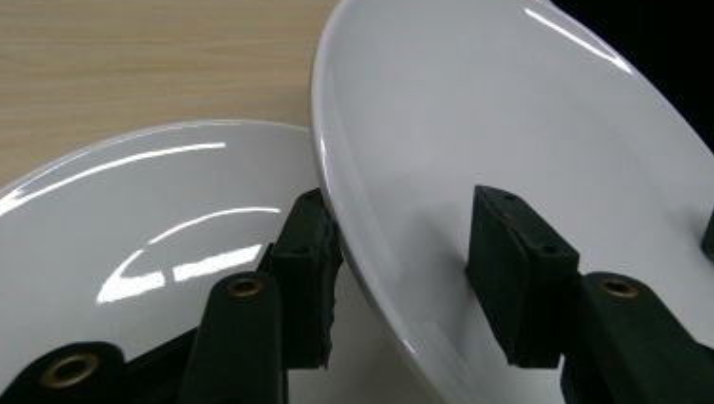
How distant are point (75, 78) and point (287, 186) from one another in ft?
0.361

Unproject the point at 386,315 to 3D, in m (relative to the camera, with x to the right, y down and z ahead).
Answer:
(0.006, 0.023, 0.082)

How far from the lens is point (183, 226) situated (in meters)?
0.157

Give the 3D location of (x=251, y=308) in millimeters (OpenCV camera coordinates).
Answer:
(-16, 16, 64)

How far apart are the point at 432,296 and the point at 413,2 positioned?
11.2 cm

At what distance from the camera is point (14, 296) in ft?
0.400

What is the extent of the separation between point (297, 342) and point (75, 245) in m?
0.101

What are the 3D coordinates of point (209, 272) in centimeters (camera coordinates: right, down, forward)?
(-5.4, 2.6, 15.3)

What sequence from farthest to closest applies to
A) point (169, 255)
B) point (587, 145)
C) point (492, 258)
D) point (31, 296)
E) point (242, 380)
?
point (587, 145) > point (169, 255) > point (31, 296) > point (492, 258) > point (242, 380)

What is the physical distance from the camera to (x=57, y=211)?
13.4cm

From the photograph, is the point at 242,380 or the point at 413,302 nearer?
the point at 242,380

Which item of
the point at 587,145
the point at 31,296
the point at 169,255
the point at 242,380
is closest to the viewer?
the point at 242,380

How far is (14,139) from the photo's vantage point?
0.536 ft

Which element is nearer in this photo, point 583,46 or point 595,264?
point 595,264

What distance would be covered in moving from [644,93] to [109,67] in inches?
10.14

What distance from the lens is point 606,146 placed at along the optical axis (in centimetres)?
18.0

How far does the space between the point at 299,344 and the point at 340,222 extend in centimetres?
2.7

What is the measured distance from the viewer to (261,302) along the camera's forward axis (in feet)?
0.214

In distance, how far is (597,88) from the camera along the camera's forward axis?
0.189 m

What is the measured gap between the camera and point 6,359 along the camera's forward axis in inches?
4.60

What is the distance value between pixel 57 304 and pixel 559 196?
0.175m

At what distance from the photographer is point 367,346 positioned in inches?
6.19

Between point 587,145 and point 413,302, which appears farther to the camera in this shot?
point 587,145
